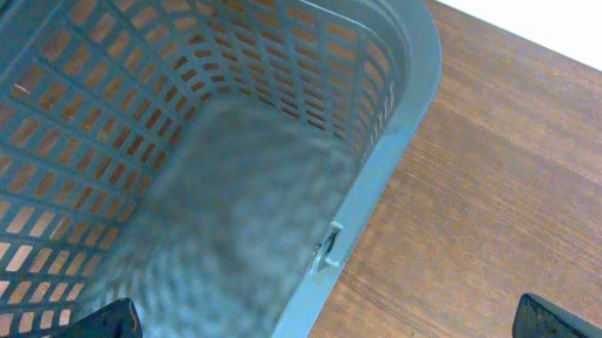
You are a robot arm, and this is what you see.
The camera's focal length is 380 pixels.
Operator: Quick one: is the grey basket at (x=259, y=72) leftward of the tool tip? True or false?
Robot: true
